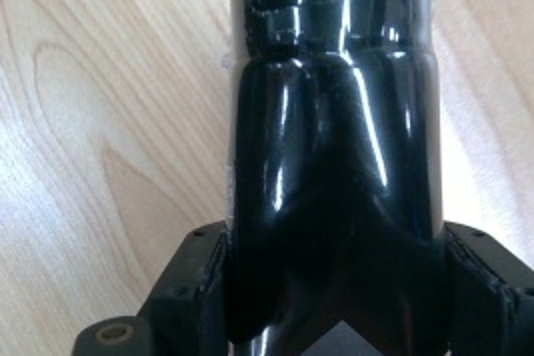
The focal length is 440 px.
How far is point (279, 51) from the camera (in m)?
0.080
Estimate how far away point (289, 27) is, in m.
0.079
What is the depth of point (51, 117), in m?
0.151
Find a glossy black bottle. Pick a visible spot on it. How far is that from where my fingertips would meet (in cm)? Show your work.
Where the fingertips would meet: at (331, 255), depth ≈ 11.2 cm
Glossy black bottle: at (335, 219), depth ≈ 8.0 cm
Forward = object depth - fingertip depth = 8.0 - 11.2 = -3.2 cm
Right of the fingertips ≈ -0.2 cm
Down from the fingertips ≈ -0.8 cm
Total distance = √(forward² + right² + down²) = √((-3.2)² + (-0.2)² + (-0.8)²) = 3.3 cm
